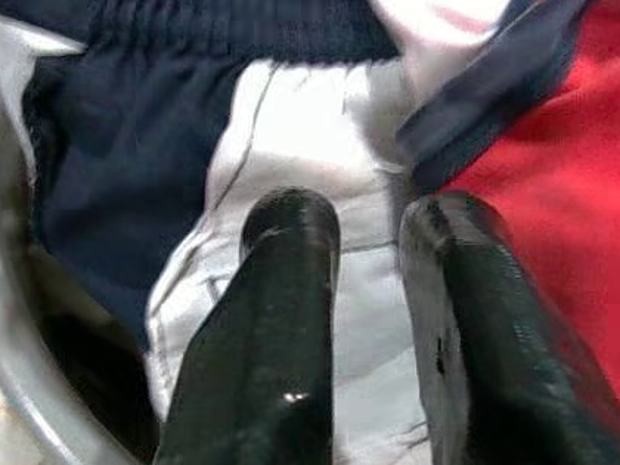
Operator: Could you check which is nearer to the camera, pixel [318, 301] or pixel [288, 139]?
Robot: Pixel [318, 301].
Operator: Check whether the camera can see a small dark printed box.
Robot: No.
